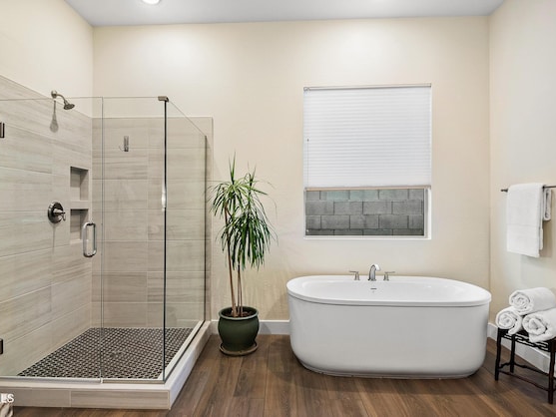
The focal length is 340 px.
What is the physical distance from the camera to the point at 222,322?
2.65m

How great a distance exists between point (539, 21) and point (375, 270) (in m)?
2.14

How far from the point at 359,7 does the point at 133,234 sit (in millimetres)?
2577

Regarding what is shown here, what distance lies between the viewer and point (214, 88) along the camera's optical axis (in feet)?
10.1

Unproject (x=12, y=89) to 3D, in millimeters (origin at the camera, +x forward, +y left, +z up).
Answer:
(2100, 1690, 759)

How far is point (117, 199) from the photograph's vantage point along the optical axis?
211cm

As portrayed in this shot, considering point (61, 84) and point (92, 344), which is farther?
point (61, 84)

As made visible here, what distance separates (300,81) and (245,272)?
5.91 feet

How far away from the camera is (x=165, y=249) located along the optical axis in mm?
2141

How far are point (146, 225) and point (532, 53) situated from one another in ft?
9.75

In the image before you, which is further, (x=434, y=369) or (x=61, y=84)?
(x=61, y=84)

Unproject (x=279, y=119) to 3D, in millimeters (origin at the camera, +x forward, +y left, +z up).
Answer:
(3080, -15, 805)

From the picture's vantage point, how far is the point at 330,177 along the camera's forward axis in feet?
10.3

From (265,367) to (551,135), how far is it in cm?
252

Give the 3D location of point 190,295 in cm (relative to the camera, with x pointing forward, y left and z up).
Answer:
(261, 68, -68)

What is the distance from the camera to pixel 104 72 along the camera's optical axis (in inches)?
122

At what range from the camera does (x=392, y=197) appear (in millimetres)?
3719

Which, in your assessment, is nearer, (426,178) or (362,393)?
(362,393)

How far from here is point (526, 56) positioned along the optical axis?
261 centimetres

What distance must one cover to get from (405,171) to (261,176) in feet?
4.27

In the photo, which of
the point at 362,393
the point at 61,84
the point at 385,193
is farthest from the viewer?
the point at 385,193

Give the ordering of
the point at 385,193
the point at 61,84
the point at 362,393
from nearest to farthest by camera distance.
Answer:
the point at 362,393
the point at 61,84
the point at 385,193

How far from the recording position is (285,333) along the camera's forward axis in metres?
3.06
